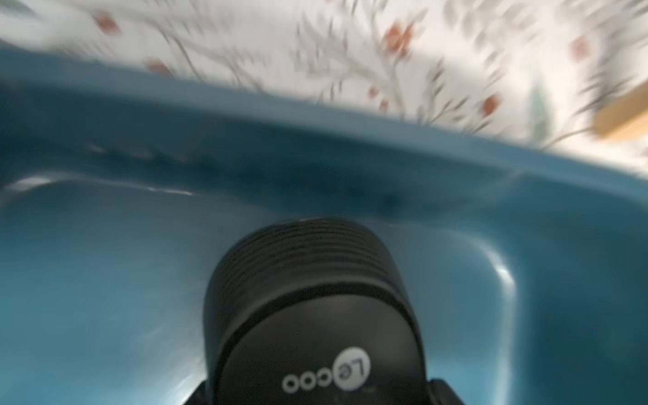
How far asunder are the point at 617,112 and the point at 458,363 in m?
0.12

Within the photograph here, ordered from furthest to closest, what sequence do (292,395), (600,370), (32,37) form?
(32,37), (600,370), (292,395)

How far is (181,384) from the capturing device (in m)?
0.12

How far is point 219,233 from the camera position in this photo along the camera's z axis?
119mm

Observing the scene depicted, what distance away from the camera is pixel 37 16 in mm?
113

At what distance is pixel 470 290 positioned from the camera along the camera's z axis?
12.5 centimetres

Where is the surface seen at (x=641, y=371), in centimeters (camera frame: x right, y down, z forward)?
(8.7, 4.4, 8.3)

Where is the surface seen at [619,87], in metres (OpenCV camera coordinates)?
(0.139, -0.050, 0.150)

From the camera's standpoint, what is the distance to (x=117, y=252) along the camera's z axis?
113mm

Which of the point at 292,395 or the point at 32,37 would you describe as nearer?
the point at 292,395

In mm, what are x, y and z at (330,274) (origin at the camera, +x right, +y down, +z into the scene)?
(1, 15, 69)

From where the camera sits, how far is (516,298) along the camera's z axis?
12.1 cm

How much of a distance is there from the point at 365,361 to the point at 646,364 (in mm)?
79

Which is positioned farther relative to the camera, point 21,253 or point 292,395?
point 21,253

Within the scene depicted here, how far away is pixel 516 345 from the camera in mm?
120

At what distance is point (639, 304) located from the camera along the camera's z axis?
0.272 feet

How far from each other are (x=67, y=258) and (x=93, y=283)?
12 millimetres

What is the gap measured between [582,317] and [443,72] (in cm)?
10.0

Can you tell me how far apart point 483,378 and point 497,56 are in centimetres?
12.9

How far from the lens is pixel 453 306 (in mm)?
124

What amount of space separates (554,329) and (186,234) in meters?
0.14

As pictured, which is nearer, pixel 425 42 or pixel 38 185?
pixel 38 185

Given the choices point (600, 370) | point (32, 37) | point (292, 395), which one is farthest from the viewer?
point (32, 37)
